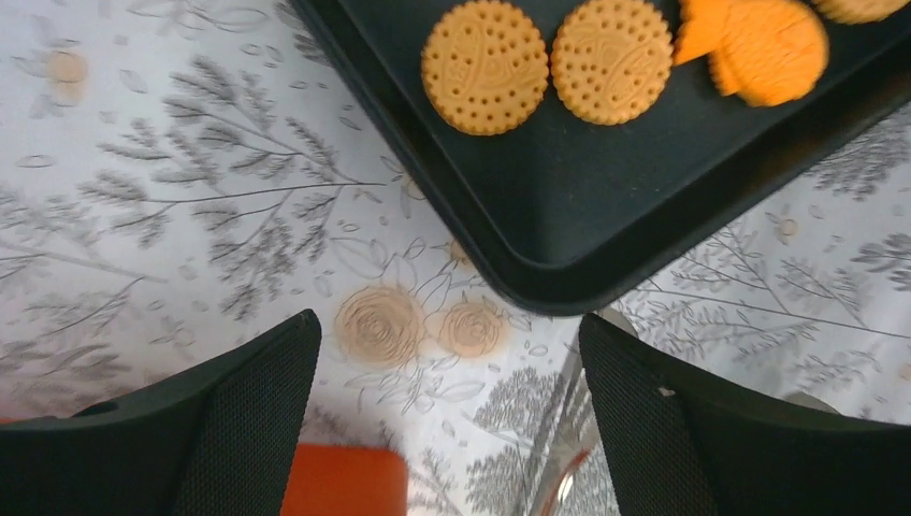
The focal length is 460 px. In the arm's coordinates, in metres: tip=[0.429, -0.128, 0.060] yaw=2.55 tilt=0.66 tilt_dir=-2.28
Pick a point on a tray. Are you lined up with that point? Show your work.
Tray: at (602, 194)
Going straight down, the gripper lands at: (441, 278)
Error right in the picture ≈ 0.069 m
Error up in the picture ≈ 0.038 m
Picture right, in the arm's axes = (cos(yaw), sin(yaw)) = (cos(2.55), sin(2.55)) = (-0.830, 0.558)
Picture up, in the arm's axes = (-sin(yaw), cos(yaw)) = (-0.558, -0.830)
Move = error right × picture right + error up × picture up = 0.069 × (-0.830, 0.558) + 0.038 × (-0.558, -0.830) = (-0.078, 0.007) m
Goal = tip + move = (0.429, -0.128) + (-0.078, 0.007) = (0.351, -0.121) m
Distance to move = √((-0.078)² + 0.007²) = 0.078 m
Lined up (within 0.02 m)? 0.078 ≥ 0.02, so no
